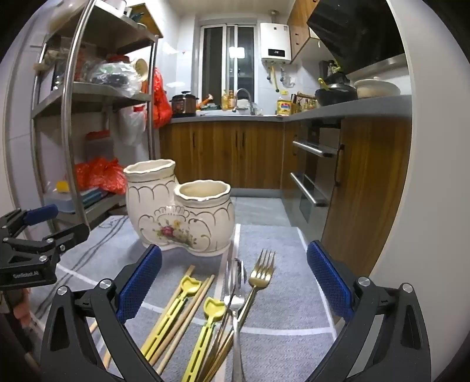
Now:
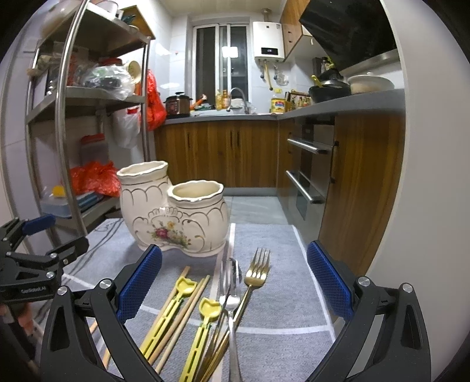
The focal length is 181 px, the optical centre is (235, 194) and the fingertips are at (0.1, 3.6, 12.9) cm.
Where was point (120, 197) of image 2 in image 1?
[126, 194]
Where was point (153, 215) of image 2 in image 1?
[160, 213]
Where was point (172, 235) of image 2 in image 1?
[178, 234]
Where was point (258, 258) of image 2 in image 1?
[262, 259]
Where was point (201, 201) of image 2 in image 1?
[208, 201]
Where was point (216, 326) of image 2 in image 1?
[221, 326]
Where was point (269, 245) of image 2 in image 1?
[274, 246]
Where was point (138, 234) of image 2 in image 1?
[143, 232]
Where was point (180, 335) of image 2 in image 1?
[184, 334]
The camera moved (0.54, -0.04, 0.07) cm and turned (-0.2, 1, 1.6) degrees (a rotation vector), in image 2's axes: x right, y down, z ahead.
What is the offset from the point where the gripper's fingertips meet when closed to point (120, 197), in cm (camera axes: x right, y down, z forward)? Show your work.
Same point in image 1: (126, 194)
Lens distortion: too large to triangulate
Estimated depth ≈ 23.3 cm
Right of the camera ≈ -17.4 cm
Down from the camera ≈ 0.4 cm
From the fingertips = (right, down, depth) − fingertips = (-17.4, 0.4, 23.3) − (0.1, 3.6, 12.9) = (-17.5, -3.2, 10.4) cm
Between the fingers? no
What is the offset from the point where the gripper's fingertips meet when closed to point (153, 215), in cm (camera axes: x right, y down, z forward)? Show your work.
Same point in image 1: (160, 213)
Lens distortion: small
Corrected for the turn = (160, 213) rotated by (0.2, -1, -1.6) degrees = (157, 215)
Disparity in x = 157 − 153 = 4 px, too small to triangulate
Estimated depth ≈ 23.2 cm
Right of the camera ≈ -11.4 cm
Down from the camera ≈ 2.9 cm
From the fingertips = (right, down, depth) − fingertips = (-11.4, 2.9, 23.2) − (0.1, 3.6, 12.9) = (-11.5, -0.7, 10.3) cm
Between the fingers? no
